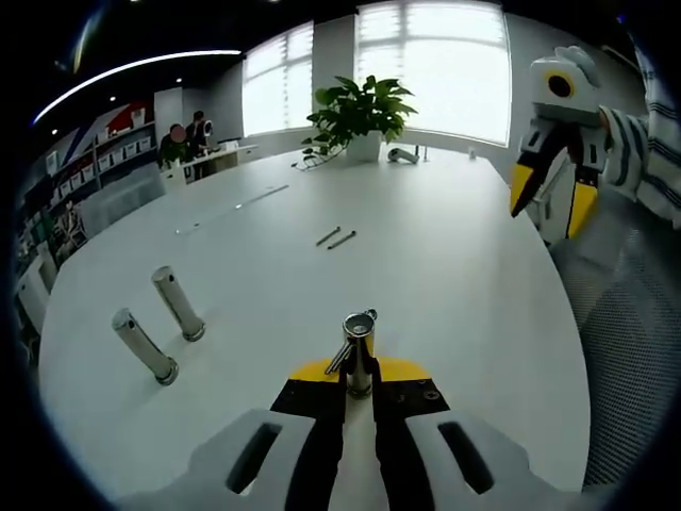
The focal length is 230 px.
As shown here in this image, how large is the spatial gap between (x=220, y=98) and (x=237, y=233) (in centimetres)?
493.5

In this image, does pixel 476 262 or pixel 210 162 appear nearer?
pixel 476 262

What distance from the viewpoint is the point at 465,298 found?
198 millimetres

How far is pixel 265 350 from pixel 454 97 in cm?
256.0

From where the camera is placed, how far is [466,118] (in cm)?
177.0

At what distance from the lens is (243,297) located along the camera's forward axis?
198mm

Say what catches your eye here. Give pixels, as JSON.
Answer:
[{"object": "cotter", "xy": [337, 360]}]

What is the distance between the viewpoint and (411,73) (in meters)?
1.745

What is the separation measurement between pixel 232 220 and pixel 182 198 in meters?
0.402

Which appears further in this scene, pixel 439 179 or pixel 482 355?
pixel 439 179

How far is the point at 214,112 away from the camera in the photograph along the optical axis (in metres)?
3.273

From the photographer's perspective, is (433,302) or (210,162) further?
(210,162)

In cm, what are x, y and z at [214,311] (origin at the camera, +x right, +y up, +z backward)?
(-13.4, -4.8, -18.0)

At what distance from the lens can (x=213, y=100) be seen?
3147 millimetres

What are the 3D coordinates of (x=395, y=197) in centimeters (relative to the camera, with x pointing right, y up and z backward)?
(8.0, 12.7, -44.0)

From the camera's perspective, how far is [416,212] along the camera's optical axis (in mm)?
374

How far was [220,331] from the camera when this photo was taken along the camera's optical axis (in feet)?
0.529

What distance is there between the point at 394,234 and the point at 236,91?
4598 mm
